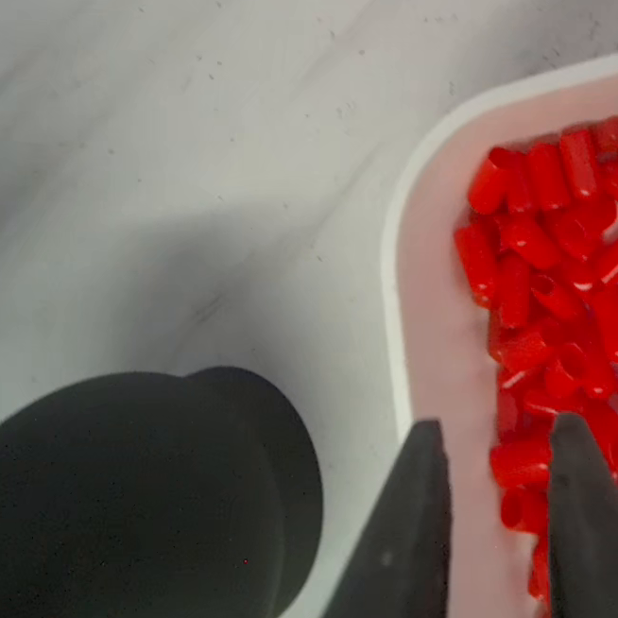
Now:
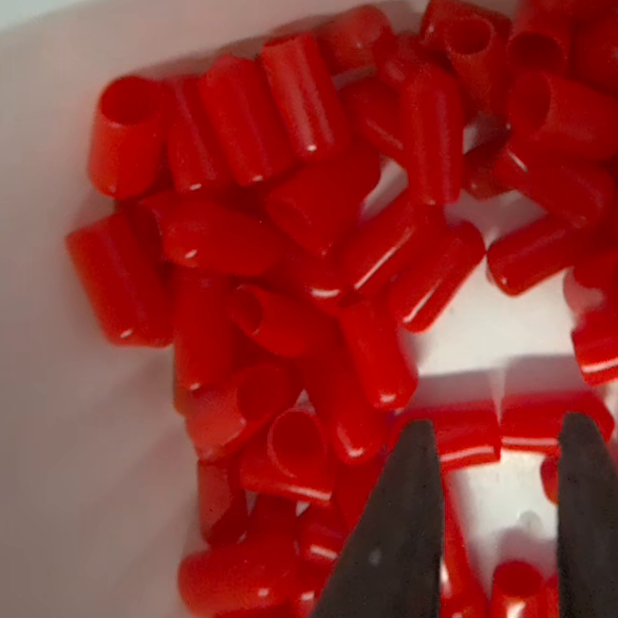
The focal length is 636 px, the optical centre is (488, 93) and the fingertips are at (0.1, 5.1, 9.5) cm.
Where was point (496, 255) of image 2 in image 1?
out of view
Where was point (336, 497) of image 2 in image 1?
[583, 421]
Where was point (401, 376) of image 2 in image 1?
out of view
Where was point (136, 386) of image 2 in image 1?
[470, 331]
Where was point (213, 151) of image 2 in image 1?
[530, 191]
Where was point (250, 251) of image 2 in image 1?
[544, 253]
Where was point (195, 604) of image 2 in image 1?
[497, 475]
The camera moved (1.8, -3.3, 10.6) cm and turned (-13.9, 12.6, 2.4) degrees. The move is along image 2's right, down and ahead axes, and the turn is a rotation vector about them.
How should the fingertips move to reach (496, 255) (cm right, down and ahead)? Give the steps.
Match in image 1: out of view, so can't triangulate
Depth by eye ≈ 13.1 cm
Right of the camera ≈ 0.2 cm
Down from the camera ≈ 3.1 cm
Offset = (right, down, depth) - fingertips = (0.2, 3.1, 13.1) - (0.1, 5.1, 9.5) = (0.1, -2.0, 3.6) cm
Would closing now pinch that exact spot? no
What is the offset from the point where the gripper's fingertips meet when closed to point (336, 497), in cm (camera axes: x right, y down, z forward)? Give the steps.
Match in image 1: (583, 421)
Lens distortion: small
With the camera's turn undone = (583, 421) rotated by (13.9, -12.6, -2.4) degrees = (449, 241)
Shift in y = 241 - 497 = -256 px
Pixels from centre = 241 - 93 = 148 px
Depth = (focal length × move down - pixels from centre × move ahead) / shift = (636 × (-3.3) - 148 × 10.6) / (-256) = (-2098.8 - 1568.8) / (-256) = -3667.6 / (-256) = 14.3 cm
Right of the camera ≈ -3.4 cm
Down from the camera ≈ 8.5 cm
Offset = (right, down, depth) - fingertips = (-3.4, 8.5, 14.3) - (0.1, 5.1, 9.5) = (-3.5, 3.4, 4.8) cm
Would closing now pinch that exact spot? no
